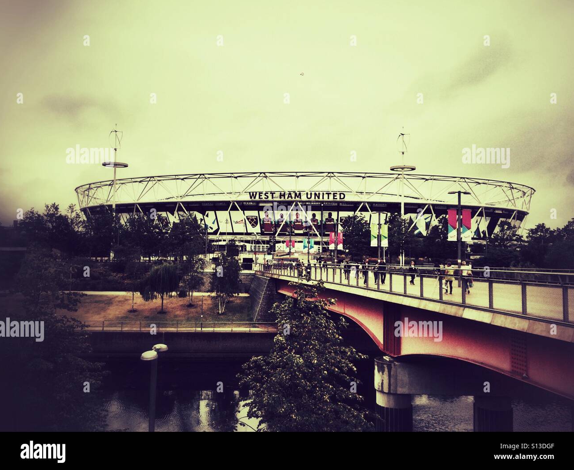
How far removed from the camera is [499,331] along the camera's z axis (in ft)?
42.0

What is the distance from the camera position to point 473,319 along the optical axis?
41.5 feet

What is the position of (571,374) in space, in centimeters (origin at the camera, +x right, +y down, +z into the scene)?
(641, 315, 993)

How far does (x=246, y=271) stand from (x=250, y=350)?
34238 millimetres

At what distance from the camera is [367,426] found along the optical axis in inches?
700

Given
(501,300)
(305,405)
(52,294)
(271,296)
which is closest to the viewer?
(501,300)

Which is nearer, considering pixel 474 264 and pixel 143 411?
pixel 143 411

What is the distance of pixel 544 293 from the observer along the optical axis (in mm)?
11676

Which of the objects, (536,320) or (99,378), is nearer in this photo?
(536,320)

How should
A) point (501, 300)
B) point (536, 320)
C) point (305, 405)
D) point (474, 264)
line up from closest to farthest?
point (536, 320) → point (501, 300) → point (305, 405) → point (474, 264)

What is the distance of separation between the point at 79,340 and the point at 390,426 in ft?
54.5

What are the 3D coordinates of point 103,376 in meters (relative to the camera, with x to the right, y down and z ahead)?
(-14.41, 11.18, 34.72)

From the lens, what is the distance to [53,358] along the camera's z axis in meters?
21.7

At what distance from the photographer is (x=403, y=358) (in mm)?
20619

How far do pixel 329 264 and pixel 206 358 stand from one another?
15.4m

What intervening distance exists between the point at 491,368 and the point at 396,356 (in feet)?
25.5

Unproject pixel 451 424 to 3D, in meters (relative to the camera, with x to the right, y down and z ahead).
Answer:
(10.29, 11.84, 27.61)

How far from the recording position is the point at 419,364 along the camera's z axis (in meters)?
20.8

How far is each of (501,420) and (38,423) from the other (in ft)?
67.7

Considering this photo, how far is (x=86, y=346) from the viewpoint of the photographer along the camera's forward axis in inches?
1110

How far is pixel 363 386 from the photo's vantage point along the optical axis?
3340cm

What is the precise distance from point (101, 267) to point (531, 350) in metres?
75.2

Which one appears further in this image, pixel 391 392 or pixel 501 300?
pixel 391 392
